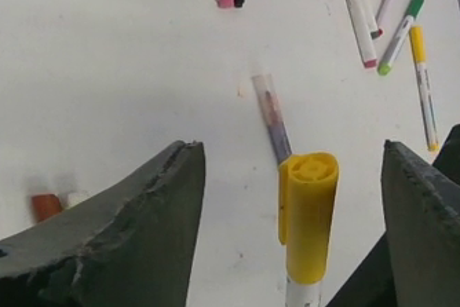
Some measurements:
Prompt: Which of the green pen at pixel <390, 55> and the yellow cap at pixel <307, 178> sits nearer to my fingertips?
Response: the yellow cap

